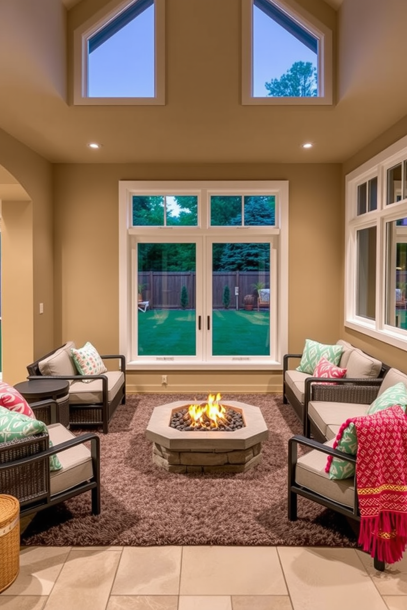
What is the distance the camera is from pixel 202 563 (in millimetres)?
2318

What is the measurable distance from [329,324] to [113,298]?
2.90 metres

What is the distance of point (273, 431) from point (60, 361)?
91.3 inches

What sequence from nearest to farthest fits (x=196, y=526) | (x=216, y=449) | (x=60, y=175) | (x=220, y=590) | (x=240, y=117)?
(x=220, y=590)
(x=196, y=526)
(x=216, y=449)
(x=240, y=117)
(x=60, y=175)

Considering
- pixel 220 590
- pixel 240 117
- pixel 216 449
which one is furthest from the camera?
pixel 240 117

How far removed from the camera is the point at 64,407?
4.09 meters

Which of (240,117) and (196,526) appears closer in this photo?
(196,526)

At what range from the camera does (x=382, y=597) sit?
81.7 inches

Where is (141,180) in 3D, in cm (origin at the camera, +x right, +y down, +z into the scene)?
(-80, -162, 552)

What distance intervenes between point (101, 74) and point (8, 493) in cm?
344

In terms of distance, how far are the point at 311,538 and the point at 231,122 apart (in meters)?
3.48

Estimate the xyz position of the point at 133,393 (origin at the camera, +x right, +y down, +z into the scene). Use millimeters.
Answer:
(-926, 1176, 5621)

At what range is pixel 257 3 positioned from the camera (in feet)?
12.5

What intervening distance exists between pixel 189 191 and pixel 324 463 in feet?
13.1

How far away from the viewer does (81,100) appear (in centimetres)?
368

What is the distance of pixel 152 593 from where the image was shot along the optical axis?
6.89ft

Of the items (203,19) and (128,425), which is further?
(128,425)

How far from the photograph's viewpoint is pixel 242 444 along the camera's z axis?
3260mm

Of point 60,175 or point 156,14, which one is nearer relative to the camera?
point 156,14

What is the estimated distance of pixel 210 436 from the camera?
3.29m

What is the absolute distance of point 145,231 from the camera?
564 cm

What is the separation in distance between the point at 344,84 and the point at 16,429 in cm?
353

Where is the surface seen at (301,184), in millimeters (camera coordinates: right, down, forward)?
(1286, -1581, 5559)
